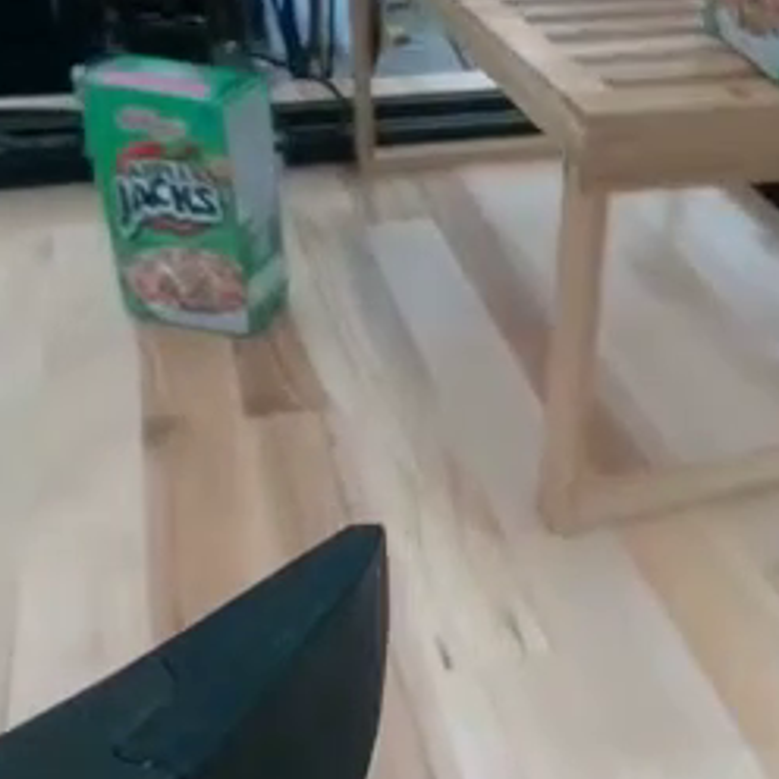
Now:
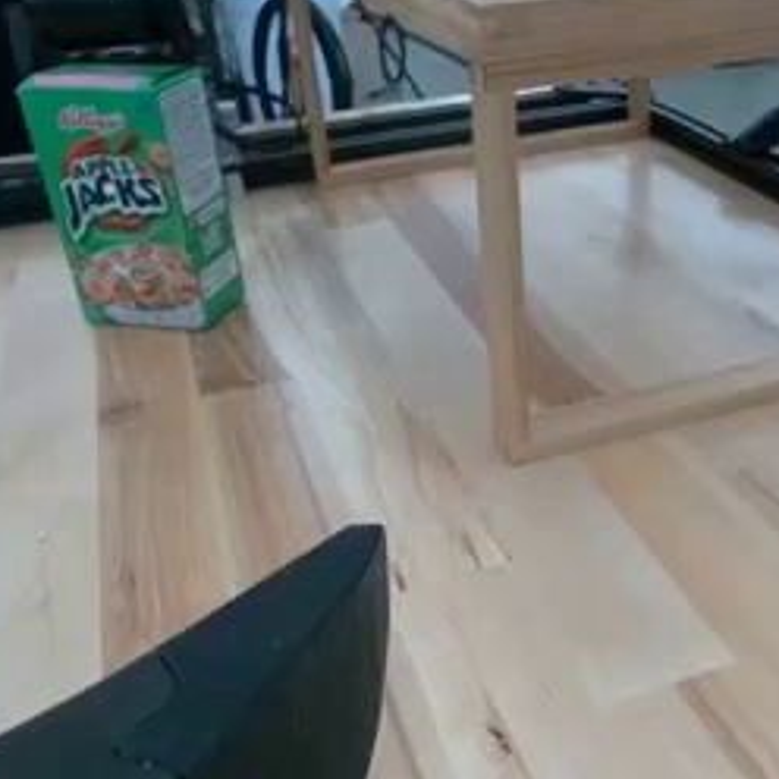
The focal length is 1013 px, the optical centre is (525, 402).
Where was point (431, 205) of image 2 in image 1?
[476, 209]
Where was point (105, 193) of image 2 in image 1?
[159, 196]
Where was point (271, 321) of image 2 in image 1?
[315, 335]
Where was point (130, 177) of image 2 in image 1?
[186, 184]
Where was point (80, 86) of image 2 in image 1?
[141, 87]
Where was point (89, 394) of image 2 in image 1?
[132, 403]
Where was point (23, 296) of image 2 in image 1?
[61, 275]
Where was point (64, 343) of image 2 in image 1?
[105, 339]
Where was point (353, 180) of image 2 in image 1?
[396, 168]
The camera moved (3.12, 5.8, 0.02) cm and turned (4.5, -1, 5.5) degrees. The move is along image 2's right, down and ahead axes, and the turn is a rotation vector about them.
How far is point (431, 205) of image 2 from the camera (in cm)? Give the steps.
In image 1: (476, 209)
Lens distortion: small
Corrected for the turn = (476, 209) rotated by (-4.5, 1, -5.5) degrees = (480, 295)
Parallax in y = 295 - 205 = 90 px
Pixels from centre = 295 - 402 = -107 px
Depth = (focal length * move down - pixels from centre * move ahead) / parallax = (1013 * 5.8 - (-107) * 0.02) / 90 = (5875.4 - (-2.14)) / 90 = 5877.54 / 90 = 65.3 cm
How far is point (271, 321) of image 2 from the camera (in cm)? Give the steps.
In image 1: (315, 335)
Lens distortion: small
Corrected for the turn = (315, 335) rotated by (-4.5, 1, -5.5) degrees = (332, 434)
Parallax in y = 434 - 321 = 113 px
Pixels from centre = 434 - 402 = 32 px
Depth = (focal length * move down - pixels from centre * move ahead) / parallax = (1013 * 5.8 - 32 * 0.02) / 113 = (5875.4 - 0.64) / 113 = 5874.76 / 113 = 52.0 cm
